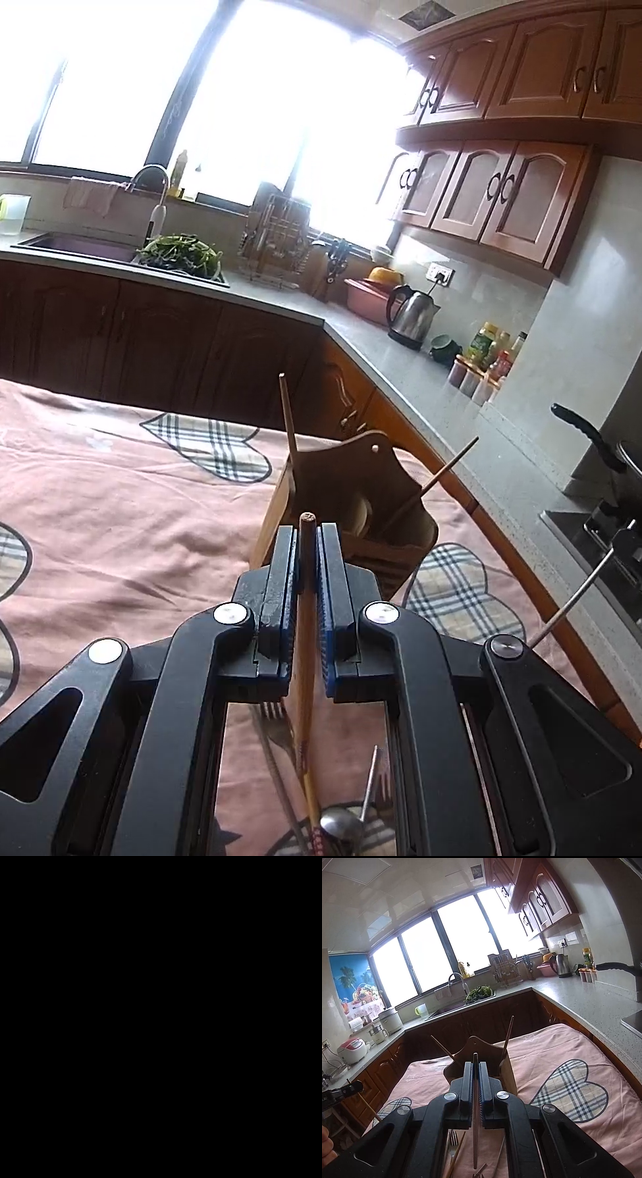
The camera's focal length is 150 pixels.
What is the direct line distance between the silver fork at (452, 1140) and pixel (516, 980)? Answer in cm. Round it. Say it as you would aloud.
One hundred sixty-seven centimetres.

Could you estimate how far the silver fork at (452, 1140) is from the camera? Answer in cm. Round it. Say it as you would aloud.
Twenty-seven centimetres.

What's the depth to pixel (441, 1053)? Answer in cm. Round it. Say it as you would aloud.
One hundred sixty-four centimetres.

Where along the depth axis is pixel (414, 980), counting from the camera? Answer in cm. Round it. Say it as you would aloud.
Two hundred fifteen centimetres.

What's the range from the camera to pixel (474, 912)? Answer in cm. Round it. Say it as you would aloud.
One hundred eighty centimetres.

